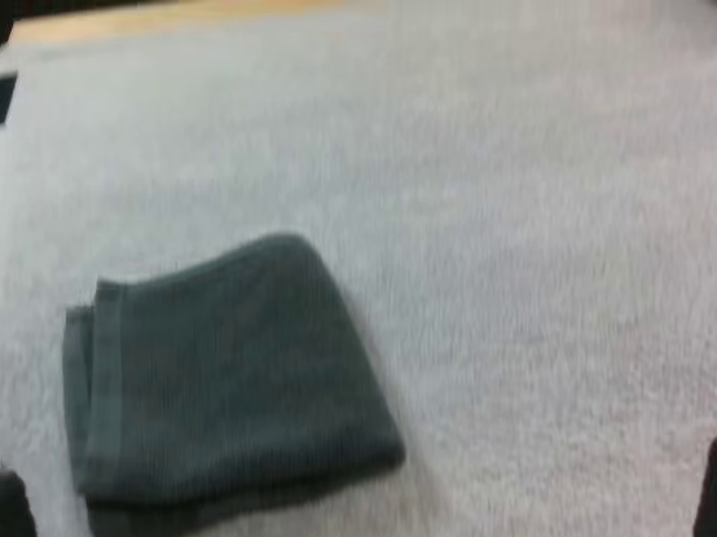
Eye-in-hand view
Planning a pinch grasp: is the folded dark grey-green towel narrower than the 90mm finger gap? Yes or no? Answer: no
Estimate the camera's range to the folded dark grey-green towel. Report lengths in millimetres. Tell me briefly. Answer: Looks like 346mm.
